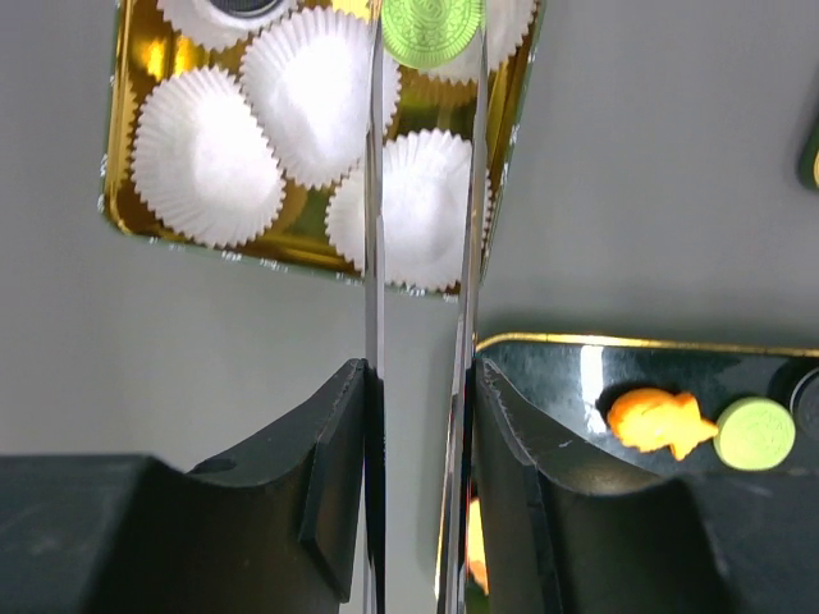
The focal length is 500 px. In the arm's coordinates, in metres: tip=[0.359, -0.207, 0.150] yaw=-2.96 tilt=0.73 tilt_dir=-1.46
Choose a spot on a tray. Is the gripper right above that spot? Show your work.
Tray: pixel (149, 54)
Going straight down, the gripper lands at: (409, 308)
Offset right in the picture ≈ -0.115 m
Offset up in the picture ≈ 0.121 m
Picture right, in the arm's axes = (cos(yaw), sin(yaw)) = (cos(-2.96), sin(-2.96)) = (-0.984, -0.181)
Picture up, in the arm's axes = (-sin(yaw), cos(yaw)) = (0.181, -0.984)
Move = offset right * picture right + offset up * picture up = -0.115 * (-0.984, -0.181) + 0.121 * (0.181, -0.984) = (0.135, -0.098) m
New position = tip + move = (0.359, -0.207) + (0.135, -0.098) = (0.494, -0.305) m
Length of the move = sqrt(0.135^2 + (-0.098)^2) = 0.167 m
Lined up (within 0.02 m)? 0.167 >= 0.02, so no
